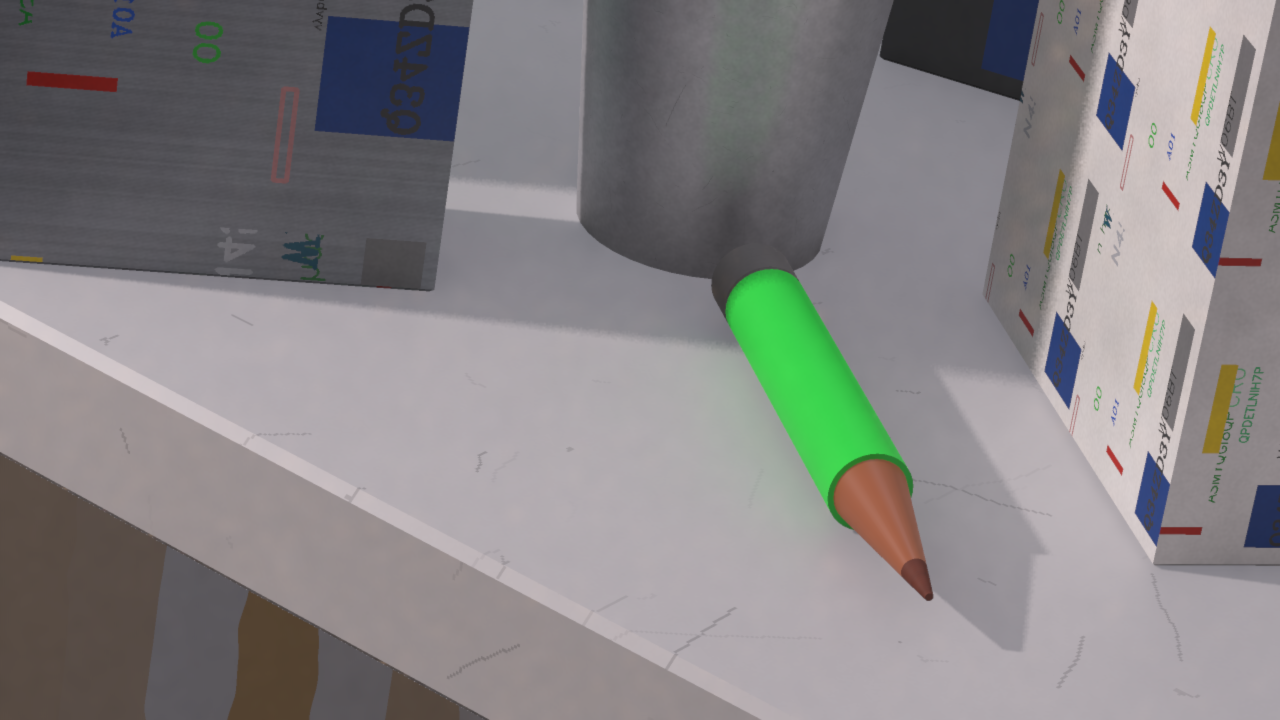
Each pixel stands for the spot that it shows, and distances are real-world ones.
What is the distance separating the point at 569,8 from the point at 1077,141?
6.93 inches

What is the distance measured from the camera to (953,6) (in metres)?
0.988

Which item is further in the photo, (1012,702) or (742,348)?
(742,348)

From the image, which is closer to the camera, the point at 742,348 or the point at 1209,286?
the point at 1209,286

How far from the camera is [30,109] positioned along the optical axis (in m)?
0.846

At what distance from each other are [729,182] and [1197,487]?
0.119 m

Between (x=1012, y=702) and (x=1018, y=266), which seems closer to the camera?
(x=1012, y=702)

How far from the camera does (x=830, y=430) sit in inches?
32.19

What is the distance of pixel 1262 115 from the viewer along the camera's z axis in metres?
0.780

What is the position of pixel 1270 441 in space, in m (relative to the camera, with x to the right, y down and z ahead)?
(0.108, 0.014, 0.812)

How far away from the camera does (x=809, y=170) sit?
88.9 cm

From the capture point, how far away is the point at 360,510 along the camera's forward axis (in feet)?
2.633

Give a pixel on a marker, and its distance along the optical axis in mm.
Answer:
(821,406), 824 mm

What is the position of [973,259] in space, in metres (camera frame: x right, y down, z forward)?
(0.065, -0.019, 0.919)

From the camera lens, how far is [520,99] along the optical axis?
0.956 m

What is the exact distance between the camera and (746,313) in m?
0.859

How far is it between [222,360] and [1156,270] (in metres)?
0.165

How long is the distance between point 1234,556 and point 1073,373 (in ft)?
0.174
